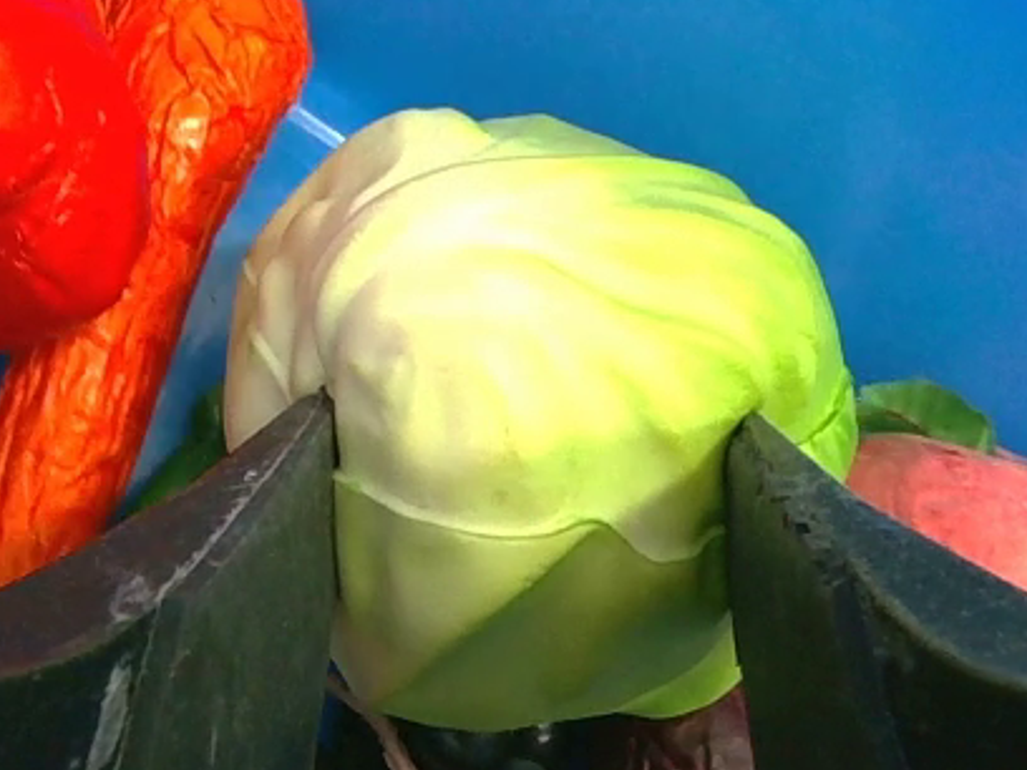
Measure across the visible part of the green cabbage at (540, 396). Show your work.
Real size ≈ 8.3 cm
Opposite edges: (519, 118), (565, 717)
Size in pixels = √((565 − 519)² + (717 − 118)²) = 601 px
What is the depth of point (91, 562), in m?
0.092
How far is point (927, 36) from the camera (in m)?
0.168
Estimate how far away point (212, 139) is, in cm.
18.0
